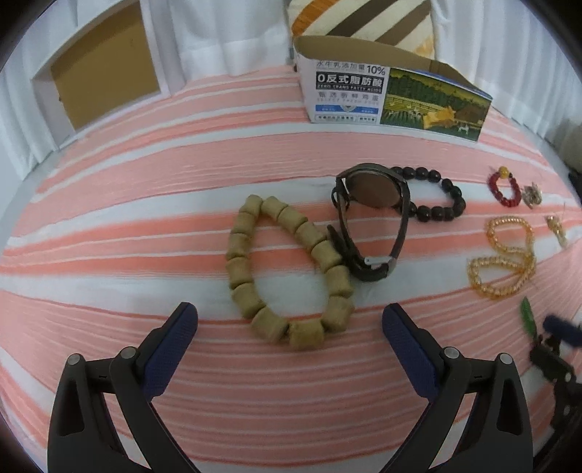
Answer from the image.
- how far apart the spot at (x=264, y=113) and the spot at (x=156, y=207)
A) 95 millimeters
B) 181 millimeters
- B
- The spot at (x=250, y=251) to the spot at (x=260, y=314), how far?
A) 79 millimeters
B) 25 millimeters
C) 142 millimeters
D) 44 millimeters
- D
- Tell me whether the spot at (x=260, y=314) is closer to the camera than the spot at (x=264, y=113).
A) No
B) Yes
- B
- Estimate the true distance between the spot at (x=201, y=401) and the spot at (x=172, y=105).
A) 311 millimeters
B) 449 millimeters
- B
